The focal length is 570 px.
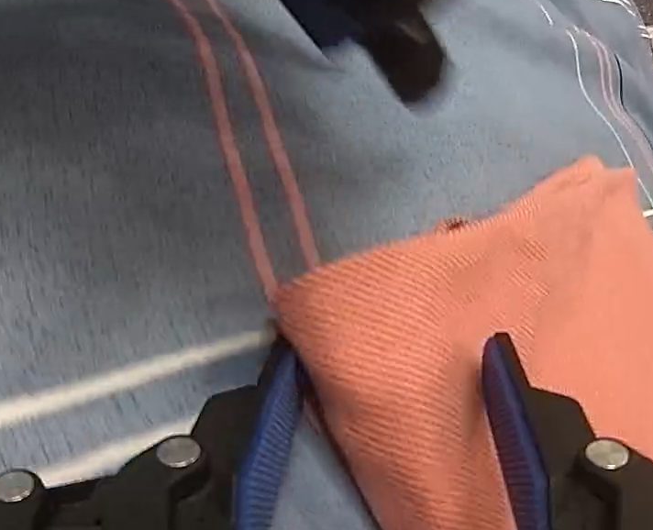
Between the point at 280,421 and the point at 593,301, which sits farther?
the point at 593,301

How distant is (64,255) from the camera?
94 mm

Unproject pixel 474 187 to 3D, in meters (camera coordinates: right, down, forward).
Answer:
(0.049, -0.025, 0.181)

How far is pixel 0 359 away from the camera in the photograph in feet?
0.266

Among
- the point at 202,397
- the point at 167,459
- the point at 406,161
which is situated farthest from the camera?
the point at 406,161

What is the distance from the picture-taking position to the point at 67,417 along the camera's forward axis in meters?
0.085

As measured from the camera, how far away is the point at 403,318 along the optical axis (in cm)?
11.6

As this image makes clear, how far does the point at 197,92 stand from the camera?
0.410 feet

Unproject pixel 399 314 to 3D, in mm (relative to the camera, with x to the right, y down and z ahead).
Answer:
(15, 10, 116)

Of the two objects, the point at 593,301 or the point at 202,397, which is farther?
the point at 593,301

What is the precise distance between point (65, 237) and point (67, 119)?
25mm

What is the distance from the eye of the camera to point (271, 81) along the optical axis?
141mm

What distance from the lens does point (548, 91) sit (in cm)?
25.9

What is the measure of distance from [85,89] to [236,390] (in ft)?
0.223

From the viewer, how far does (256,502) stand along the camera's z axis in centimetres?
8.1

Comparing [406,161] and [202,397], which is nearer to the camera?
[202,397]

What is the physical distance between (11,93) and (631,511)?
0.420 feet

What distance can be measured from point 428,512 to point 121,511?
0.059m

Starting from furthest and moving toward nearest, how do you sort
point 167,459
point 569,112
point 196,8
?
point 569,112, point 196,8, point 167,459

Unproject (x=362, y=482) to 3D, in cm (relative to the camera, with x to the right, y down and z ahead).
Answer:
(0.6, 4.4, 10.7)

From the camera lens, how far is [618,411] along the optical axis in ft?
0.534

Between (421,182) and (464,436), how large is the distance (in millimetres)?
80

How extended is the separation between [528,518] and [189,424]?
6.0 centimetres
